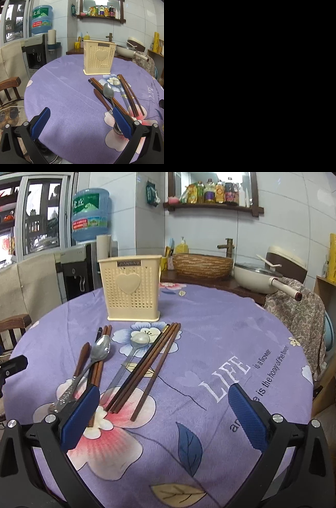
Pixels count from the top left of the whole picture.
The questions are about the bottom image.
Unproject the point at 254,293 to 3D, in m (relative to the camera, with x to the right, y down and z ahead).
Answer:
(0.432, -0.228, 0.686)

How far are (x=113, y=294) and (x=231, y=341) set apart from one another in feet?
0.922

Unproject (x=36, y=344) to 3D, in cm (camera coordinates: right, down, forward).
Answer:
(-31.3, 1.2, 28.3)

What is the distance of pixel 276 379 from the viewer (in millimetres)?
216

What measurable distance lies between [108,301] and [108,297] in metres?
0.012

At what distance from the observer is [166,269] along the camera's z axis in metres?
1.131

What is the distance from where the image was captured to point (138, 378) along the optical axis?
226mm

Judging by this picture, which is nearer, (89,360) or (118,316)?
(89,360)

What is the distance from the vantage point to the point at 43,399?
0.558 ft

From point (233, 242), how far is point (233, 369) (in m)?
1.111

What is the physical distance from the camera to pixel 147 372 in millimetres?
239

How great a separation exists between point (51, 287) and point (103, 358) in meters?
1.024

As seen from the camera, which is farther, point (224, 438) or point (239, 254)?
point (239, 254)

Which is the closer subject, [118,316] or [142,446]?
[142,446]

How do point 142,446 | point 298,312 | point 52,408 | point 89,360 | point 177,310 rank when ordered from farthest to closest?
point 298,312
point 177,310
point 89,360
point 52,408
point 142,446

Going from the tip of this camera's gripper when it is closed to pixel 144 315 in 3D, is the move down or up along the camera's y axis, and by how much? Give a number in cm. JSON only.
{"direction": "up", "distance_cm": 9.5}

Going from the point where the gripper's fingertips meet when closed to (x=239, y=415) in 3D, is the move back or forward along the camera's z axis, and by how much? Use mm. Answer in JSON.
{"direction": "back", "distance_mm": 40}

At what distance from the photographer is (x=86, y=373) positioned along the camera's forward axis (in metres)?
0.229

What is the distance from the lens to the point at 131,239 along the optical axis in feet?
2.839

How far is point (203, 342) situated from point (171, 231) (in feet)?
3.925

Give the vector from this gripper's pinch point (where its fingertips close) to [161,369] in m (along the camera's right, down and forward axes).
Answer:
(-0.007, 0.011, 0.114)

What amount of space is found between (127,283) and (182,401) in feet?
0.886

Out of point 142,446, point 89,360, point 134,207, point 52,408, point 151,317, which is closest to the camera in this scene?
point 142,446

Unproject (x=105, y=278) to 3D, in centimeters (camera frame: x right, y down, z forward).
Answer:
(-14.3, -14.1, 32.3)

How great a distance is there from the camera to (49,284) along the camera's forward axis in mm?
835

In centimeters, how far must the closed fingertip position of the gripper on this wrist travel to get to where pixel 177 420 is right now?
6.8

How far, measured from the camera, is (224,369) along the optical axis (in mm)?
233
